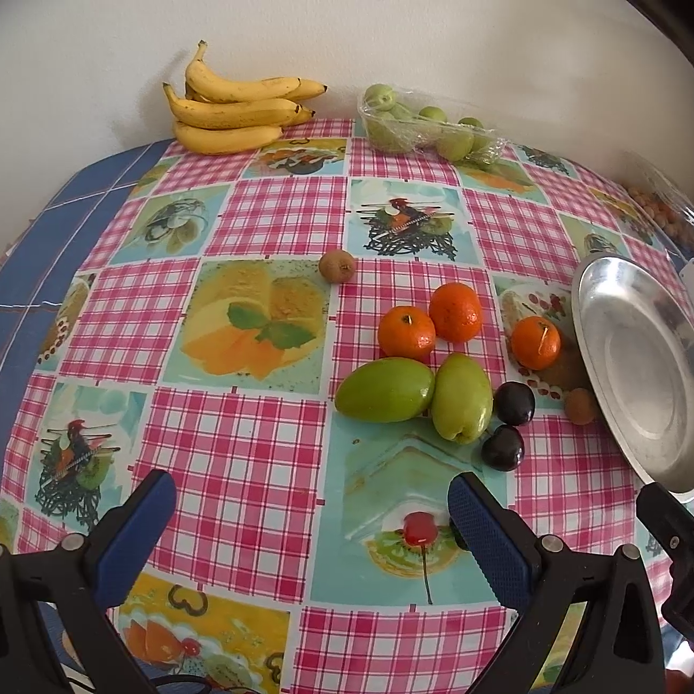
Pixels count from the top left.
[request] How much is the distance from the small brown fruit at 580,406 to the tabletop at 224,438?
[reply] 23.5 centimeters.
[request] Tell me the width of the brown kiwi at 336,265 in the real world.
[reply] 2.7 centimeters.
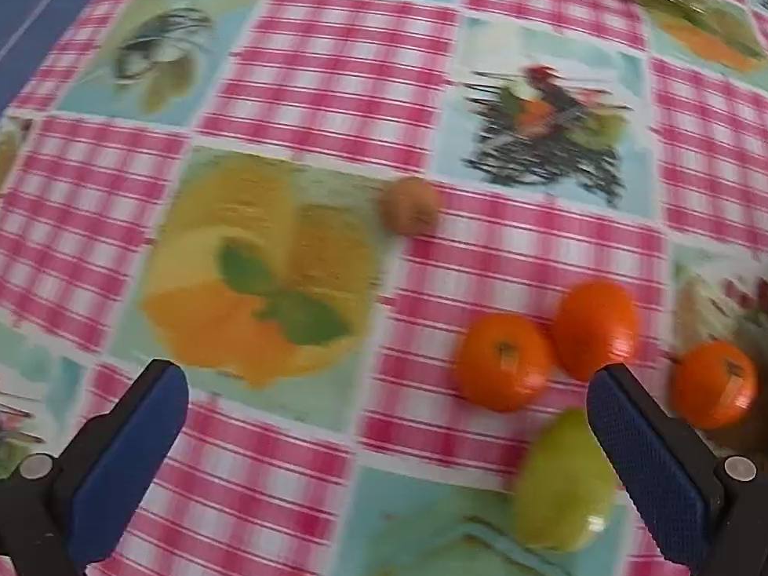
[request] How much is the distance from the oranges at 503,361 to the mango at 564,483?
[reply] 4.8 centimeters.
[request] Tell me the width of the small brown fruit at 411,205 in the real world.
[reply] 2.6 centimeters.
